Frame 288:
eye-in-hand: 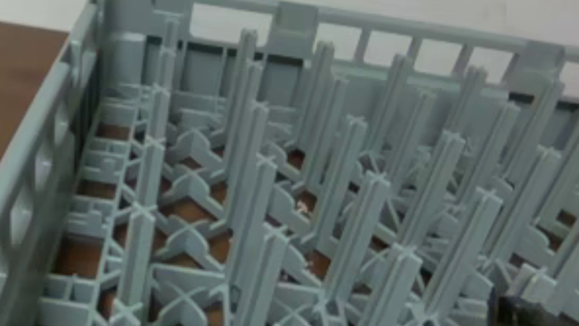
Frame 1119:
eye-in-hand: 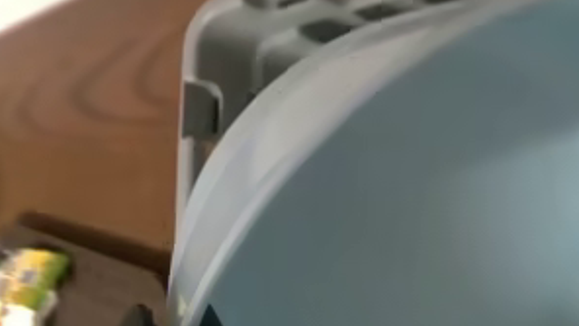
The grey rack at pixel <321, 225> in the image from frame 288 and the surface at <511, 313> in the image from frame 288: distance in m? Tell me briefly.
Best guess: 0.30 metres.
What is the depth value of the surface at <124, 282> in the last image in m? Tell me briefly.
I'd estimate 0.47 metres.
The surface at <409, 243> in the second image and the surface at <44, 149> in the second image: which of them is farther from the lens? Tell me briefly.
The farther one is the surface at <44, 149> in the second image.
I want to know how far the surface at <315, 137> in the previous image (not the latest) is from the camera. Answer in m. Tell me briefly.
I'd say 0.46 metres.
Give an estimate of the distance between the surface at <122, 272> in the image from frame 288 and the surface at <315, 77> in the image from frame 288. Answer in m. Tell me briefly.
About 0.23 metres.
